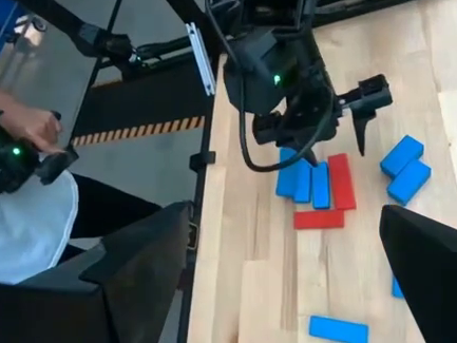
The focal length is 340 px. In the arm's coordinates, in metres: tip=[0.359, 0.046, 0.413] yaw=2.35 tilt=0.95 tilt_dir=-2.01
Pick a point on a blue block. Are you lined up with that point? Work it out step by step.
Blue block: pixel (406, 151)
Where the gripper would land, going straight down: (406, 310)
Gap right in the picture ≈ 0.043 m
Gap up in the picture ≈ 0.209 m
Picture right, in the arm's axes = (cos(yaw), sin(yaw)) = (cos(2.35), sin(2.35)) = (-0.703, 0.711)
Picture up, in the arm's axes = (-sin(yaw), cos(yaw)) = (-0.711, -0.703)
Move = gap right × picture right + gap up × picture up = 0.043 × (-0.703, 0.711) + 0.209 × (-0.711, -0.703) = (-0.179, -0.116) m
New position = tip + move = (0.359, 0.046) + (-0.179, -0.116) = (0.180, -0.070) m
Length of the move = √((-0.179)² + (-0.116)²) = 0.213 m
Lined up (within 0.02 m)? 0.213 ≥ 0.02, so no
